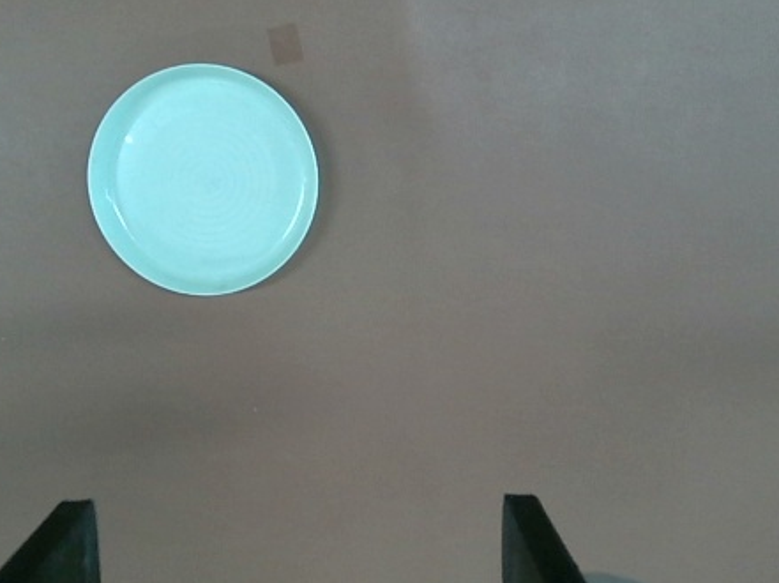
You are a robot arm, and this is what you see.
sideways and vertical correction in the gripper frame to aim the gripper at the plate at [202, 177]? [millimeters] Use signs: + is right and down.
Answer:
(-108, -88)
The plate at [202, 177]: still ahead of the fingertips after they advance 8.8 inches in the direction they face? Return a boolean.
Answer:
True
